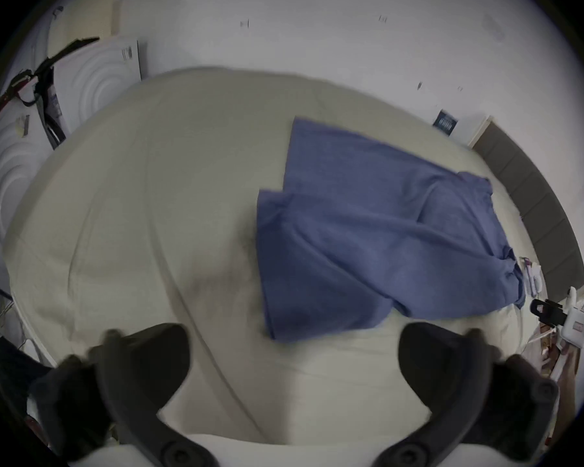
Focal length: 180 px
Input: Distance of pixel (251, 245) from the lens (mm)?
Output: 168 mm
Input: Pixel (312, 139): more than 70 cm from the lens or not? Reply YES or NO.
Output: NO
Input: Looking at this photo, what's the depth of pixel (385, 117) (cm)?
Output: 38.1 cm
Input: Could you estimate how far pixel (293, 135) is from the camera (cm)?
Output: 26.2 cm
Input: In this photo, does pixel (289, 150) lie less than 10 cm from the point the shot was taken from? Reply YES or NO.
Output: NO
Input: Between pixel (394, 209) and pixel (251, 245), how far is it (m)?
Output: 0.184 m
